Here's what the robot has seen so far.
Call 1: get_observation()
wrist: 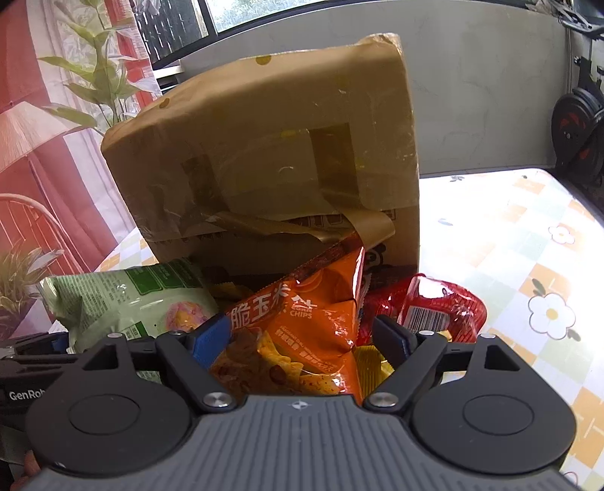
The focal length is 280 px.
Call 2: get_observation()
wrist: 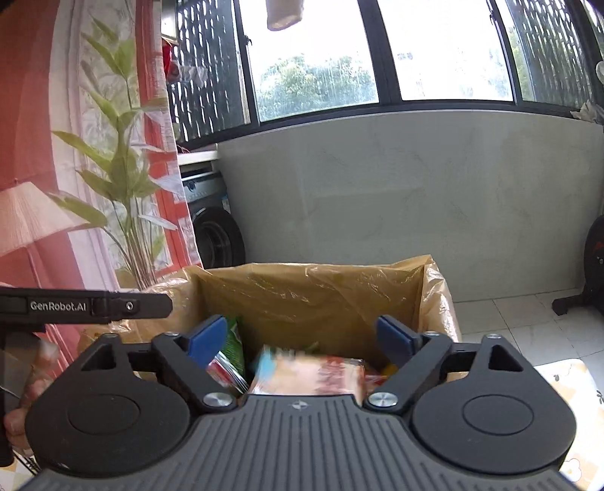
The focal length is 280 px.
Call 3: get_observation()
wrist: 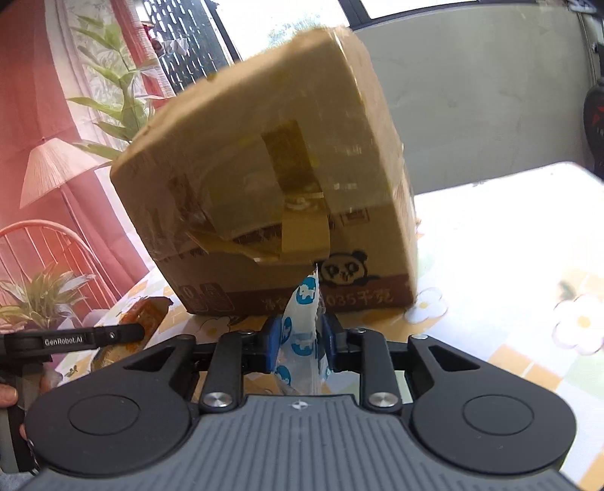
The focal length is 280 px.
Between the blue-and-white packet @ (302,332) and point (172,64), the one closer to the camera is the blue-and-white packet @ (302,332).
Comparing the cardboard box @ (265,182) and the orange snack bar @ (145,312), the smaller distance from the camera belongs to the cardboard box.
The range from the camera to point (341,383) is 18.0 cm.
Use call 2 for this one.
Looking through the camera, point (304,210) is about 139.2 cm away.
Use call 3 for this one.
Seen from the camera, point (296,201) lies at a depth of 20.4 cm.
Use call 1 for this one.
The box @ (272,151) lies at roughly 19.8 cm from the camera.
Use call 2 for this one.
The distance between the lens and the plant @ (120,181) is 57.0 cm.
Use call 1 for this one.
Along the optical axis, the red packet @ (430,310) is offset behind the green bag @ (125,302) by 3.8 cm.
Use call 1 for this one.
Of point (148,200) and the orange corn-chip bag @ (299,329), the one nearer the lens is the orange corn-chip bag @ (299,329).
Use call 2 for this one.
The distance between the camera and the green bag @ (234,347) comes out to 31.0 cm.
